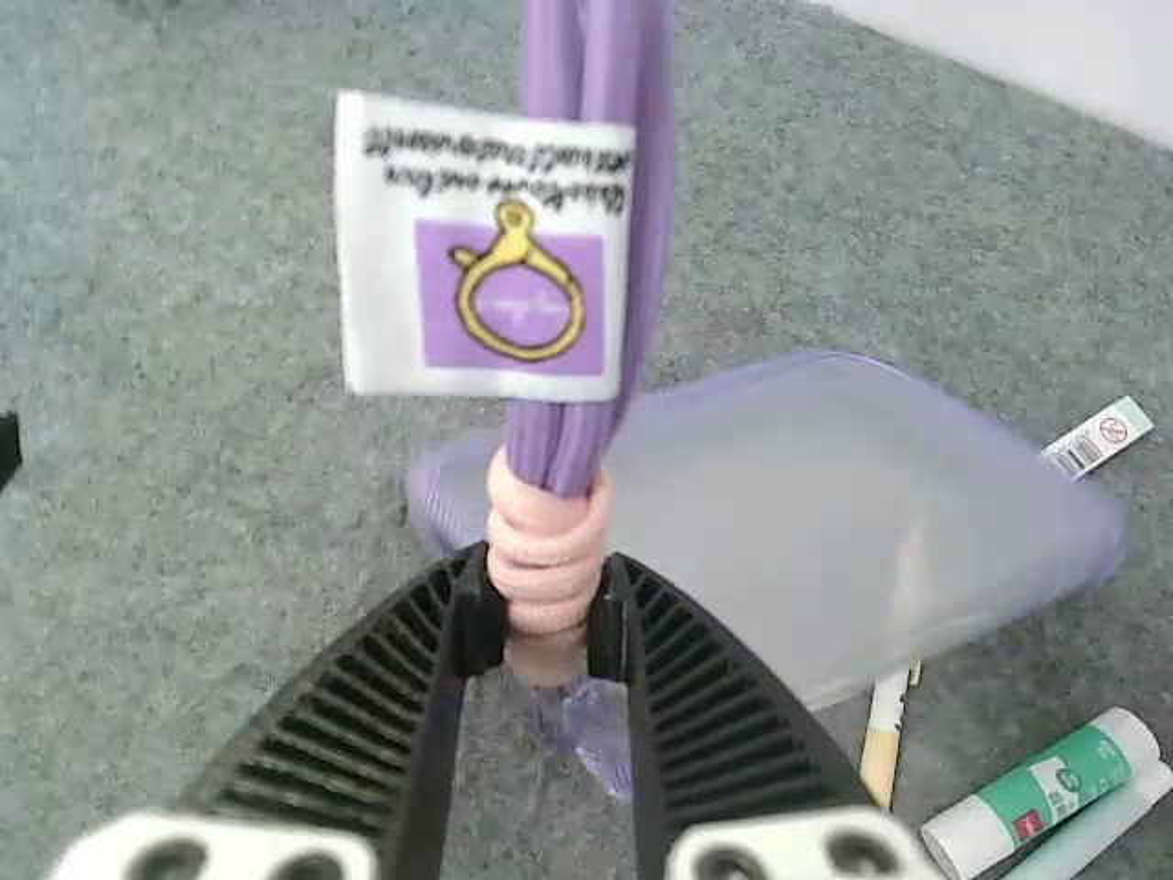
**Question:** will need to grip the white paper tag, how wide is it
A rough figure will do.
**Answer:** Roughly 3cm.

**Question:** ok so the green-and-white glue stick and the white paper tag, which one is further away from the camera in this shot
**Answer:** The green-and-white glue stick.

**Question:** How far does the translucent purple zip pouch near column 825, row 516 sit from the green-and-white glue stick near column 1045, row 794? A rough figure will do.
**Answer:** Roughly 11cm.

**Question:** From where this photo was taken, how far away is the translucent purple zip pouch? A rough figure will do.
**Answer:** Roughly 30cm.

